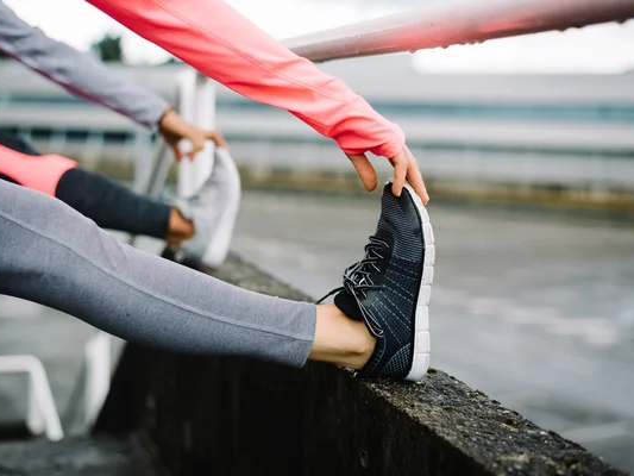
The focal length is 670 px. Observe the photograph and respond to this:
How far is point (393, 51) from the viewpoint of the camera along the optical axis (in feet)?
3.84

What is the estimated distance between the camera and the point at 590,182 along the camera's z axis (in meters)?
21.1

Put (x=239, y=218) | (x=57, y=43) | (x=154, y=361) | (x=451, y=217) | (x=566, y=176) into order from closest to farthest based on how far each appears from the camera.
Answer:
(x=57, y=43) < (x=154, y=361) < (x=239, y=218) < (x=451, y=217) < (x=566, y=176)

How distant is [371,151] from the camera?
1.02m

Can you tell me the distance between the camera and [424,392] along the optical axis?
1037 mm

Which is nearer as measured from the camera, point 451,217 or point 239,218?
point 239,218

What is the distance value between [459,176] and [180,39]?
2235 cm

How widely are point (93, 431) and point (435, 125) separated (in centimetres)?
2319

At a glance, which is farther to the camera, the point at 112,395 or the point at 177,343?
the point at 112,395

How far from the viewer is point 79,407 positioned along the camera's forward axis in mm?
3084

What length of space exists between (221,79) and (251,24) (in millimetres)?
93

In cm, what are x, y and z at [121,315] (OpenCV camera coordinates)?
(-28, 11, 94)

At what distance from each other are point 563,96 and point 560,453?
24.8 metres

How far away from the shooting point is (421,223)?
1.04 meters

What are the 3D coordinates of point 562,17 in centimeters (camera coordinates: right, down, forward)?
(30, -27, 83)

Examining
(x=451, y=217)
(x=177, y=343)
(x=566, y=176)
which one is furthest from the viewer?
(x=566, y=176)

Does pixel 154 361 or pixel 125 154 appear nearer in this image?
pixel 154 361

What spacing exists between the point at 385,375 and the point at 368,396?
0.05 metres

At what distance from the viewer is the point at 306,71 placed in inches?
38.9

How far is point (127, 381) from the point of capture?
90.0 inches

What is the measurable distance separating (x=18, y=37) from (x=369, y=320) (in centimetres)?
124

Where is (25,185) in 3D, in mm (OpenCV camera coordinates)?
(-641, -116, 1457)

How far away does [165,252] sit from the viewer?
225 centimetres
